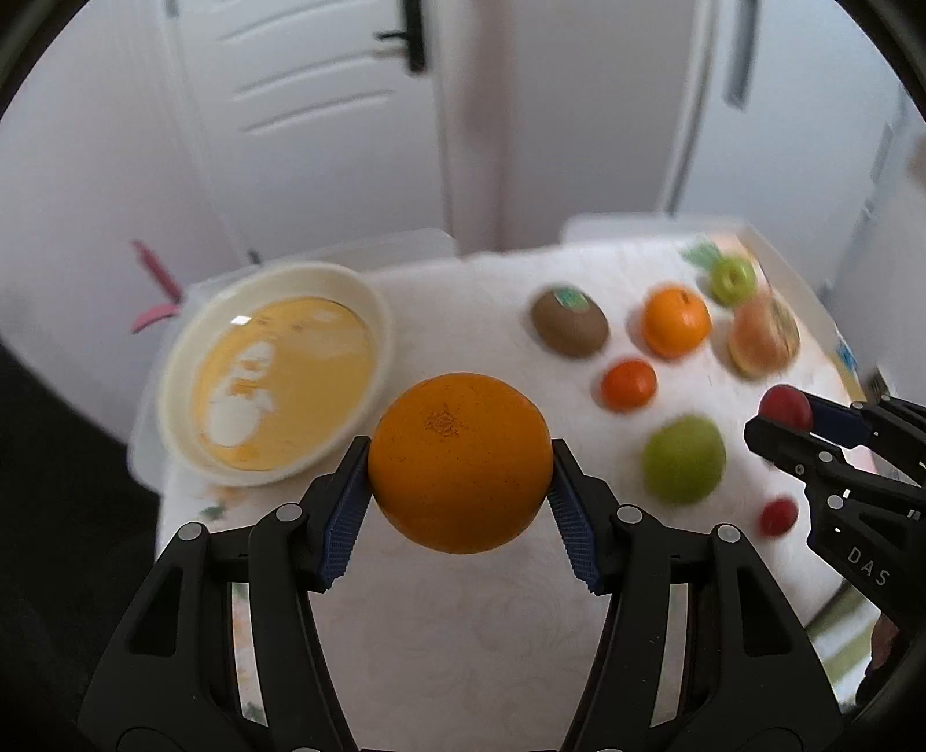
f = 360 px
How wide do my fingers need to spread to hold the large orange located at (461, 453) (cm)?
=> 5.1
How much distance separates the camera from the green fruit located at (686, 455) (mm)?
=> 156
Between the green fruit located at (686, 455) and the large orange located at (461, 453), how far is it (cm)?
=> 14.1
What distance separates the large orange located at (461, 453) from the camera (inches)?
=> 3.4
